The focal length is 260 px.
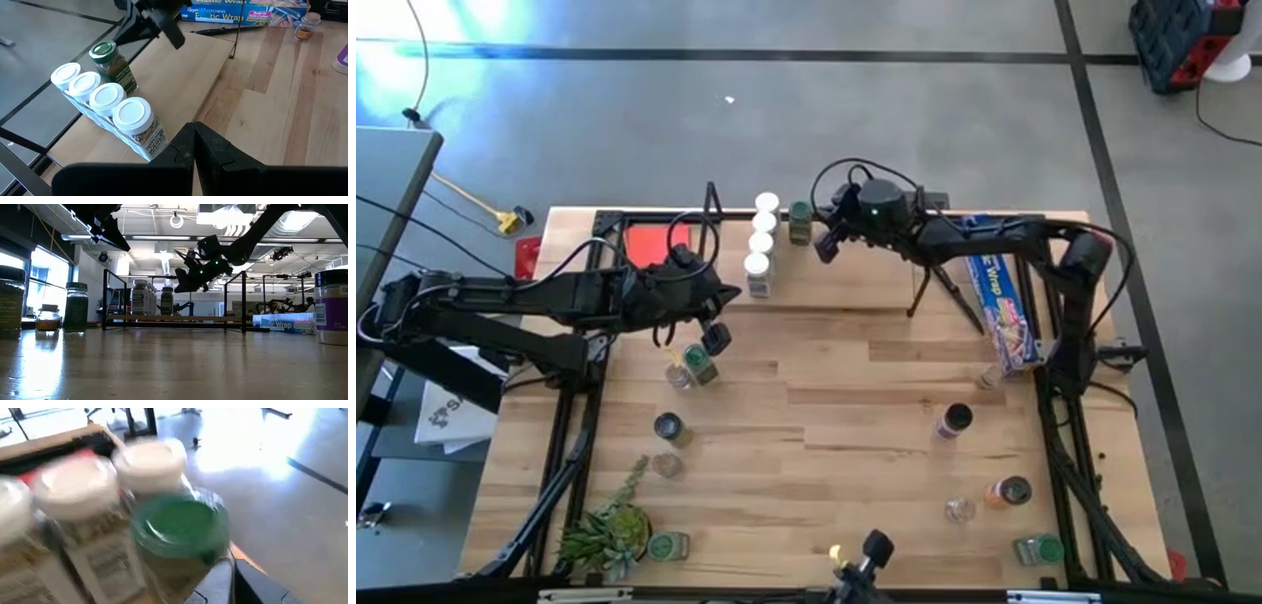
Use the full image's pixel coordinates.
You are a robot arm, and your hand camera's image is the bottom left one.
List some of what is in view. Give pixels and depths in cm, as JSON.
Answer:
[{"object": "green-capped jar", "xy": [179, 531], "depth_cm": 11.0}]

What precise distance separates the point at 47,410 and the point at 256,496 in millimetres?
2559

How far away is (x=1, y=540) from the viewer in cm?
13.3

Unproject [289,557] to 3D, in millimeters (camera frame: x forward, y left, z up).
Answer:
(1234, -576, -257)

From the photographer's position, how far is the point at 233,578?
8.5cm

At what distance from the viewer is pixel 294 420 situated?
252.8 centimetres

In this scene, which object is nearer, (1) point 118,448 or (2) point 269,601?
(2) point 269,601

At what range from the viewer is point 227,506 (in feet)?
5.234

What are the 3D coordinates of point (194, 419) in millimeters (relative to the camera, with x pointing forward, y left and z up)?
(2695, -213, 866)

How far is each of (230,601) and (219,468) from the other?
1932mm

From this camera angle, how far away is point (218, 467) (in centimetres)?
196.1

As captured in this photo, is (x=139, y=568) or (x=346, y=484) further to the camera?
(x=346, y=484)

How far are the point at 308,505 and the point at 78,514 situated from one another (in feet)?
5.376

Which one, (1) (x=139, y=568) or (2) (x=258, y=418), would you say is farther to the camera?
(2) (x=258, y=418)

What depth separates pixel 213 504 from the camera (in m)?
0.119

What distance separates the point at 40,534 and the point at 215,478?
1.752m

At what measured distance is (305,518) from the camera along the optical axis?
144.1 centimetres

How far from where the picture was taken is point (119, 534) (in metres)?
0.163
